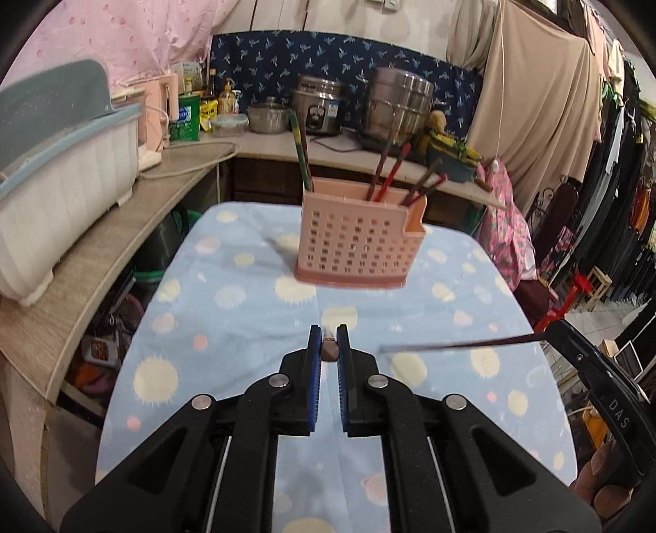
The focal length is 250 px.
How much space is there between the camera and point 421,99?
78.2 centimetres

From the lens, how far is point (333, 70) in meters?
0.974

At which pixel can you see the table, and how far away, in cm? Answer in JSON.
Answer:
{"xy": [230, 312], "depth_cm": 32.0}

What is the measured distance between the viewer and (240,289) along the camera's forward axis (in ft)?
1.163

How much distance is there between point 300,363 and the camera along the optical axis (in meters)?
0.094

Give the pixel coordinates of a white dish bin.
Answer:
[62, 197]

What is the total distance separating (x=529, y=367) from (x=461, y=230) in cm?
87.5

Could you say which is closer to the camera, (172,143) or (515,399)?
(515,399)

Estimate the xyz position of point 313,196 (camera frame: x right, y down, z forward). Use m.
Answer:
(-0.019, -0.085, 0.301)

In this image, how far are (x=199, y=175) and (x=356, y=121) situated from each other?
0.987 meters

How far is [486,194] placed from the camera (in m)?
0.905

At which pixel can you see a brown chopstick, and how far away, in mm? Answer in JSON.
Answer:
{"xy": [329, 351], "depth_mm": 109}

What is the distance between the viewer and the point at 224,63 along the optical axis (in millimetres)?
914

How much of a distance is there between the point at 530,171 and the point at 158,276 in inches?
70.58

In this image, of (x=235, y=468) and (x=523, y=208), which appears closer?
(x=235, y=468)

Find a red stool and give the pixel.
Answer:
(574, 295)

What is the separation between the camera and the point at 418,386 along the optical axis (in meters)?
0.280

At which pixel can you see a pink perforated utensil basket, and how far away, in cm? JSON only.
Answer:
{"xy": [361, 242], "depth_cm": 34.4}

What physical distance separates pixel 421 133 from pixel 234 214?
86.1 centimetres

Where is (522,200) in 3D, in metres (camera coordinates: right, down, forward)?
(1.169, -0.393, 1.150)

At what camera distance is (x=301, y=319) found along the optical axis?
334 millimetres

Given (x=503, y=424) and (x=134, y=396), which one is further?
(x=503, y=424)
